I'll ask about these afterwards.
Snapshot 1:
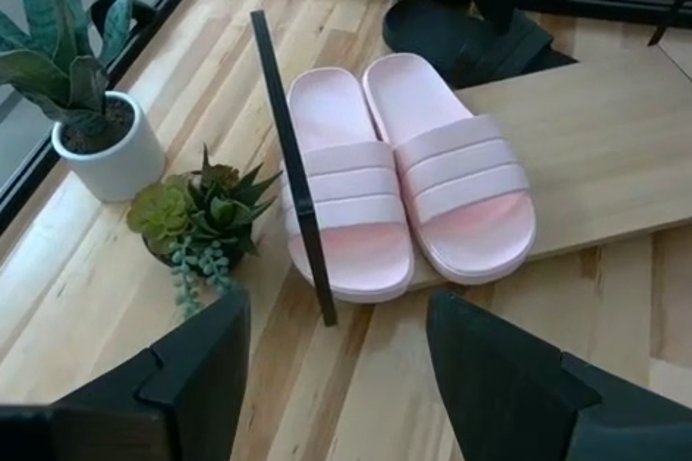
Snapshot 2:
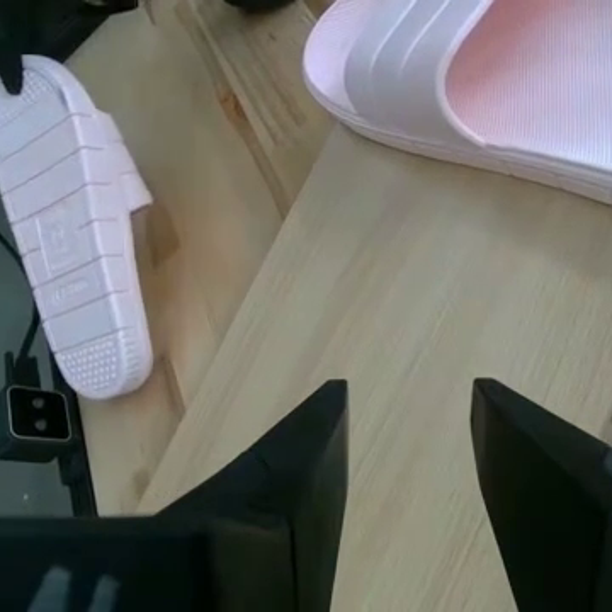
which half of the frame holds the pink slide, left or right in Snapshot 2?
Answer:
left
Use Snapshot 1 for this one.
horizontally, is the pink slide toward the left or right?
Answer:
right
